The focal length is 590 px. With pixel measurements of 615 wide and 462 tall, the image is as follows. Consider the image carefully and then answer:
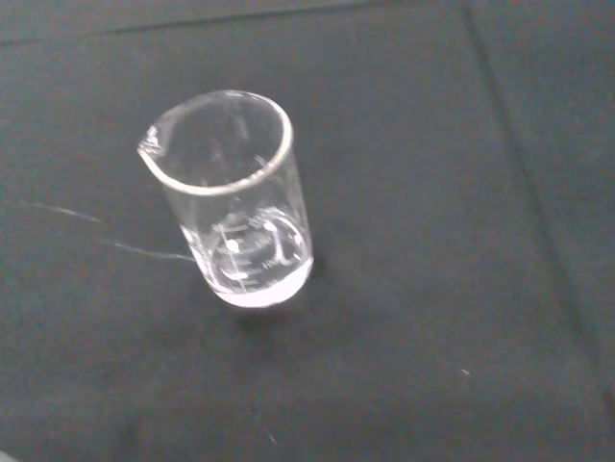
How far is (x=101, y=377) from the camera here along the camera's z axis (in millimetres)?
312

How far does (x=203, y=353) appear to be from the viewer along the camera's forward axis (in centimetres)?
31.4

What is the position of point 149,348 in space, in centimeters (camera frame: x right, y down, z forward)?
(-8.7, 6.3, 32.0)

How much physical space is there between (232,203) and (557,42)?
31.1 centimetres

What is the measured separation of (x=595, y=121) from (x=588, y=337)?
0.534 feet

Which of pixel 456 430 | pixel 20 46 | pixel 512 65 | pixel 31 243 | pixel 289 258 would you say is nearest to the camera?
pixel 456 430

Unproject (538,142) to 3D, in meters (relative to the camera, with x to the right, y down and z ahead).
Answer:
(0.147, -0.057, 0.381)

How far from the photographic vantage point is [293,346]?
30.9 centimetres

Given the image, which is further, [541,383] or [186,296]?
[186,296]

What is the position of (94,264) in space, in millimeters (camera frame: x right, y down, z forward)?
(-132, 20, 362)

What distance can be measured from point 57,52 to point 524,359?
0.46 metres

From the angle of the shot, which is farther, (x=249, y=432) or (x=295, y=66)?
(x=295, y=66)

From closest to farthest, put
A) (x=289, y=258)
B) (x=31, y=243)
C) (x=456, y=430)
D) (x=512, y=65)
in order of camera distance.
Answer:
(x=456, y=430) → (x=289, y=258) → (x=31, y=243) → (x=512, y=65)

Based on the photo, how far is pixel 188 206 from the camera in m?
0.27

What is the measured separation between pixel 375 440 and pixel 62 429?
0.511 feet

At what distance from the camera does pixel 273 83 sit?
17.91 inches

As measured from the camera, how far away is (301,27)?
19.61 inches

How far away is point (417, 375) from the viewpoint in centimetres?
29.1

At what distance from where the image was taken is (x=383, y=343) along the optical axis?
0.998ft

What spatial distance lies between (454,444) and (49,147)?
0.35 meters

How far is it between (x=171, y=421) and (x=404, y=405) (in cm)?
11.4

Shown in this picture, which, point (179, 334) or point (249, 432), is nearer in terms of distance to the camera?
point (249, 432)

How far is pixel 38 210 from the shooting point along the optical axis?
15.67 inches
